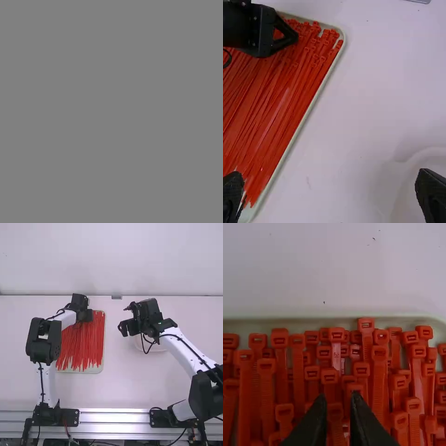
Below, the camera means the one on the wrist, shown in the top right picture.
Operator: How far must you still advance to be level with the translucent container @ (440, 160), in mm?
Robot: 106
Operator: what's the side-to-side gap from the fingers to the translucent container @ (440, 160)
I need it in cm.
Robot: 13.7 right
